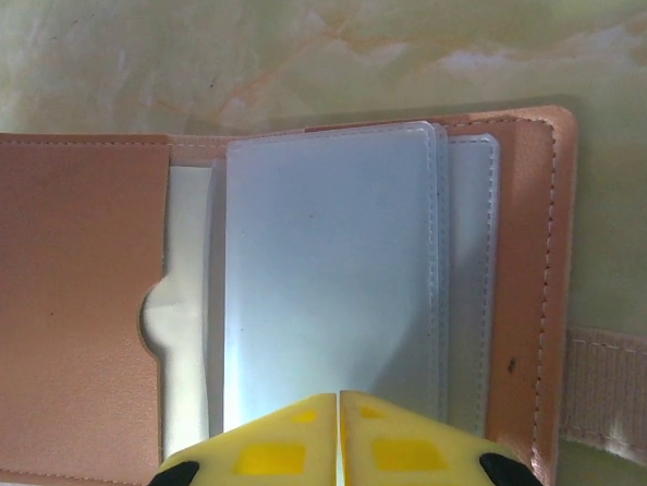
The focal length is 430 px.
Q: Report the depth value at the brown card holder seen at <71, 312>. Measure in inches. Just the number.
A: 4.9
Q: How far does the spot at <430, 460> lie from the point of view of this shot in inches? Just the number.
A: 2.7
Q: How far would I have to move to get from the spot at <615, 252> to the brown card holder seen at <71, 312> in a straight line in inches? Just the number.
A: 5.4
